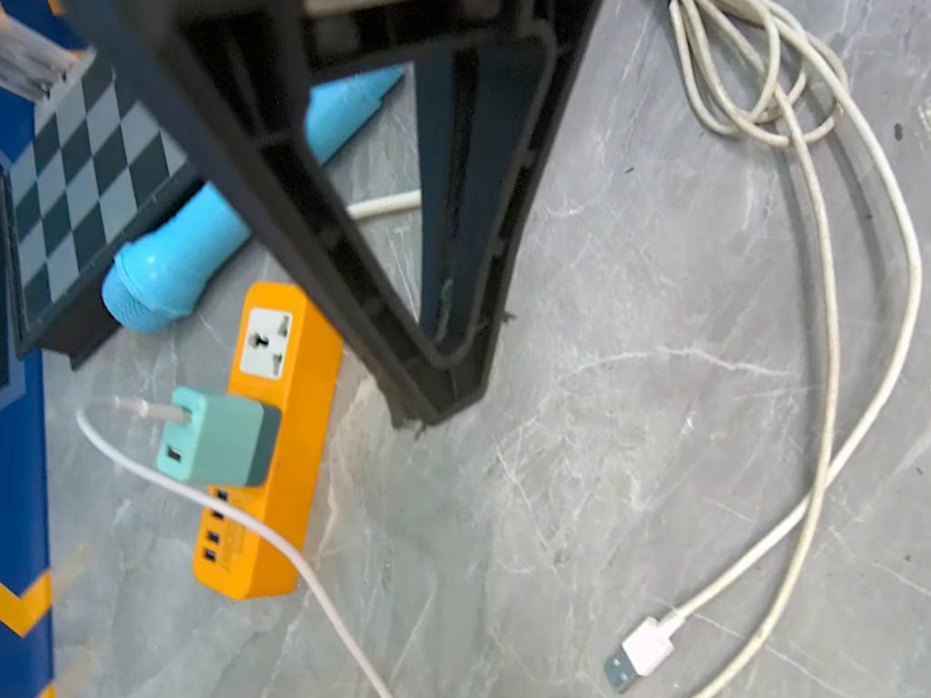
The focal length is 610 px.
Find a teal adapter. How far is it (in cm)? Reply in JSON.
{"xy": [216, 451], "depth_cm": 28.8}
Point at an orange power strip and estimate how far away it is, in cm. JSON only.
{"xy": [288, 349], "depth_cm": 31.9}
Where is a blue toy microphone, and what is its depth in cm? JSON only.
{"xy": [162, 271], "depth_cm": 37.2}
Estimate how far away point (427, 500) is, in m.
0.305
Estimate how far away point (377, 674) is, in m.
0.308
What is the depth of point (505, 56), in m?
0.096
